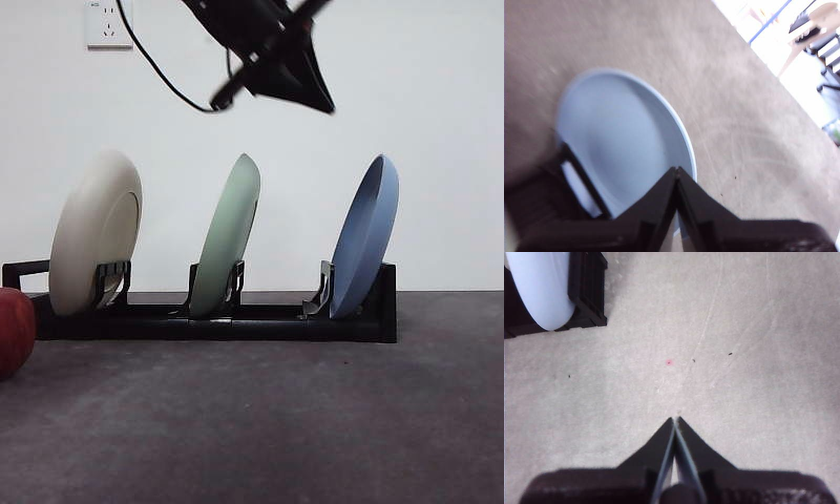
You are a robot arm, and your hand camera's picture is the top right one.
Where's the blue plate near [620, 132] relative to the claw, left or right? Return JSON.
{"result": "left"}

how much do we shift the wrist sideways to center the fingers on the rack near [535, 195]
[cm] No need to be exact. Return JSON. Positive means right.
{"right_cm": -18}

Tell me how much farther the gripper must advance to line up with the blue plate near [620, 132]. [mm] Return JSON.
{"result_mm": 163}

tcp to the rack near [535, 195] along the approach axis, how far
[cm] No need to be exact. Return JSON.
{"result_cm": 15}

